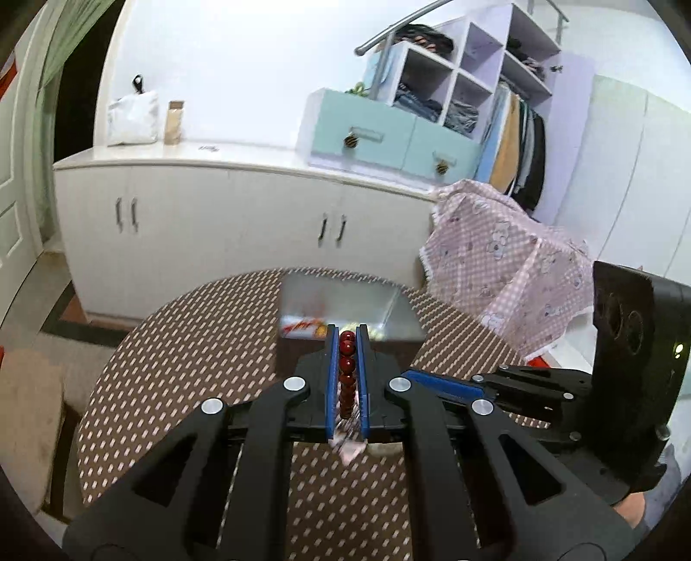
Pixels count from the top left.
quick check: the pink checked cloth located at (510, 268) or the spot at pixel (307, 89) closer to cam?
The pink checked cloth located at (510, 268).
